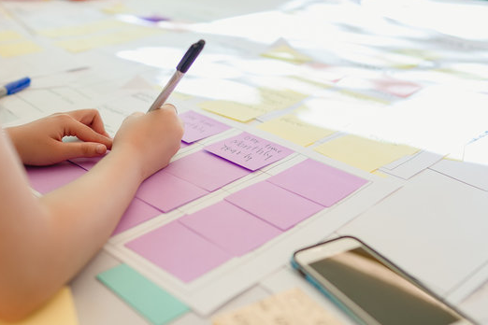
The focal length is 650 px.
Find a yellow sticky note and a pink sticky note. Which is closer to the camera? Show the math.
Yellow sticky note: at (364, 151), depth ~ 73.6 cm
Pink sticky note: at (179, 251), depth ~ 56.7 cm
Compare the depths: 56.7 < 73.6
Answer: pink sticky note
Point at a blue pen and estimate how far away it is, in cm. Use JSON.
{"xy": [12, 87], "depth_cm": 89.8}
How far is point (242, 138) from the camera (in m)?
0.763
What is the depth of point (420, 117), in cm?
83.1
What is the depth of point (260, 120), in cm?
81.6
